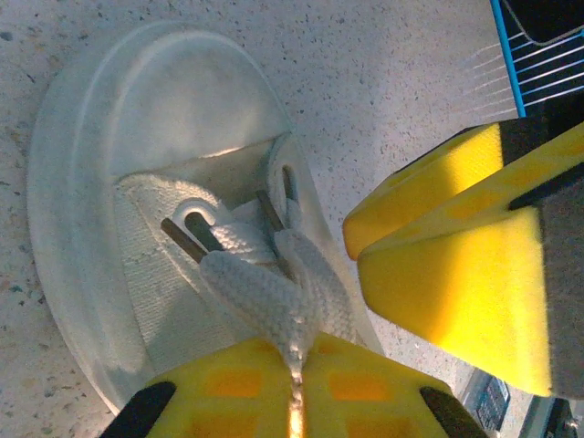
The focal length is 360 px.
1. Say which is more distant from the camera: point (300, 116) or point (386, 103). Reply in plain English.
point (386, 103)
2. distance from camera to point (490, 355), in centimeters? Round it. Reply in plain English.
Depth: 7 centimetres.
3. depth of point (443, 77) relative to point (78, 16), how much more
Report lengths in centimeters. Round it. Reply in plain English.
23 centimetres more distance.
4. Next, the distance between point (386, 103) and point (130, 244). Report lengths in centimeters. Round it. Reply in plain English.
roughly 24 centimetres
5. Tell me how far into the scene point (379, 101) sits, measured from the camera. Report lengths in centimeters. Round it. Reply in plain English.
It's roughly 27 centimetres from the lens.
